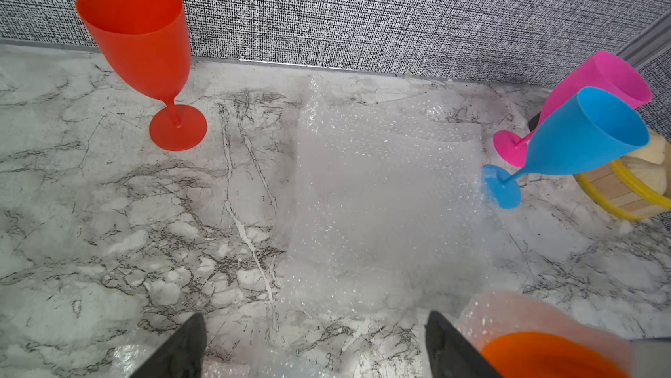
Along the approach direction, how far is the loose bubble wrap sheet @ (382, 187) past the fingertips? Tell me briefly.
Something like 27.8 cm.
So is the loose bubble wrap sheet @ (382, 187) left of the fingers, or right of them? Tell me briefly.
right
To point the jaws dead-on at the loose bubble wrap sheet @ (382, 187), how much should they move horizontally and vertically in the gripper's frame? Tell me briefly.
Shift 10.5 cm to the right and 10.3 cm down.
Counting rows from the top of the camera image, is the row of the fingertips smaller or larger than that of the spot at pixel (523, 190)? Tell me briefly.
The row number is larger for the fingertips.
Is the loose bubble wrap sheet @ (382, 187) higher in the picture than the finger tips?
Yes.
